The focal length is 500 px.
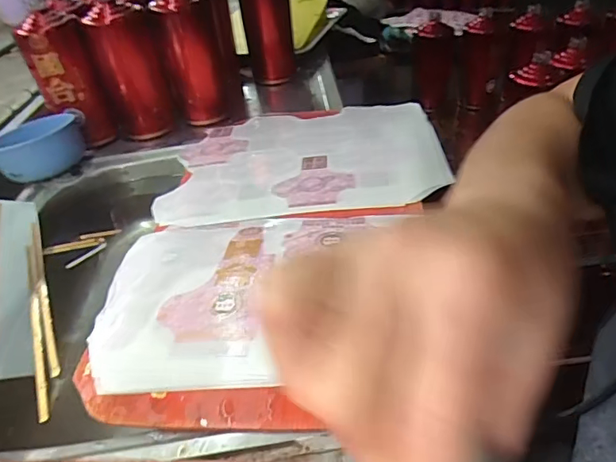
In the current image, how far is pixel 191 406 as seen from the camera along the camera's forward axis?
33.0 cm

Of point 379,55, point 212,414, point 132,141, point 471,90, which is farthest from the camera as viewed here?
point 379,55

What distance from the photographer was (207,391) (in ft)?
1.105

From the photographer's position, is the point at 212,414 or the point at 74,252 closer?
the point at 212,414

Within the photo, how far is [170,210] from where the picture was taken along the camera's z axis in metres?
0.523

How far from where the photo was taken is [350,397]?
12.8 cm

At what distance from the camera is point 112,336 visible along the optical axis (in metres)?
0.390

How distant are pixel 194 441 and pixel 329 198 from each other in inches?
10.77

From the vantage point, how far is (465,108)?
1.045 meters

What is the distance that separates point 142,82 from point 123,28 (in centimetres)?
7.6

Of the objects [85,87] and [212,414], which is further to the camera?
[85,87]

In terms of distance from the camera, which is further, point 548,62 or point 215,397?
point 548,62

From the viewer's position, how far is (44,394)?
39.2 centimetres

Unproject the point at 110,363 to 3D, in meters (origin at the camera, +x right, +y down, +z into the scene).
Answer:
(-0.144, 0.097, 0.364)

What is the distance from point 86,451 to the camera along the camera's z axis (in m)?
0.316

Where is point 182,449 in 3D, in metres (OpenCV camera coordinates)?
(-0.077, 0.134, 0.306)

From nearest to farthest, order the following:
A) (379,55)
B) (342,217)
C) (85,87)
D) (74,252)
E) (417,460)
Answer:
(417,460) → (342,217) → (74,252) → (85,87) → (379,55)

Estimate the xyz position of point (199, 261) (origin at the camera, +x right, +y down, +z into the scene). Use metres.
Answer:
(-0.097, 0.027, 0.445)

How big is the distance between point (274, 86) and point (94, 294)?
17.00 inches

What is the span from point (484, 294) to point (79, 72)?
609 millimetres

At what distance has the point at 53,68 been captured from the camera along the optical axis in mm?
587

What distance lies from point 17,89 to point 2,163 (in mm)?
245

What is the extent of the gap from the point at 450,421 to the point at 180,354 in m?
0.278
